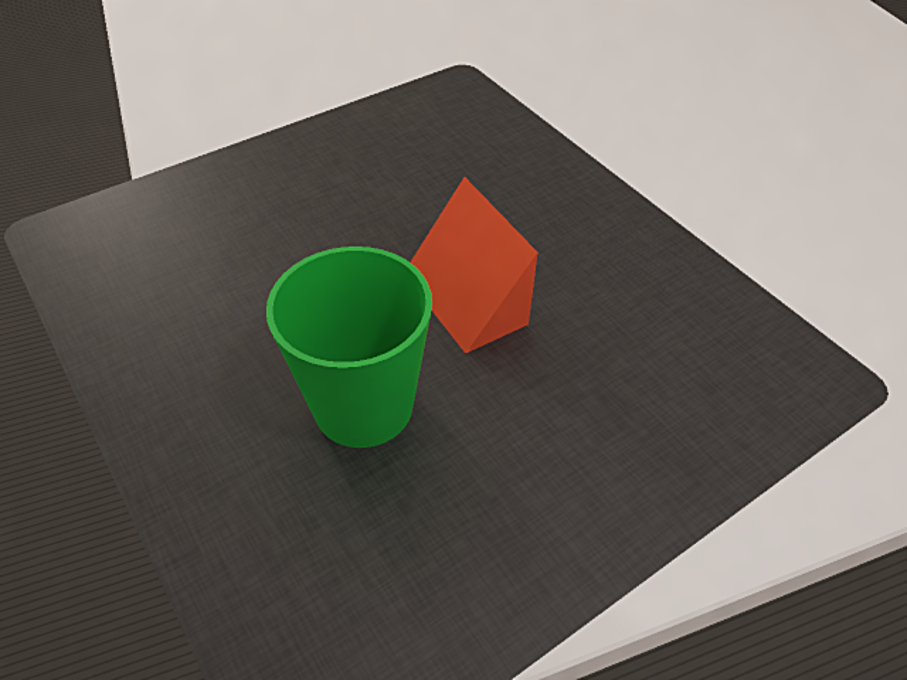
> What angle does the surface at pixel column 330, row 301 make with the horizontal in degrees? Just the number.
82
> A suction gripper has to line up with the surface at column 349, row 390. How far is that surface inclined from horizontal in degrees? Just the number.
82
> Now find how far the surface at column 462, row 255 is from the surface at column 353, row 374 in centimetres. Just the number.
14.3
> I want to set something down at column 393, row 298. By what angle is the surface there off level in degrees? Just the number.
82
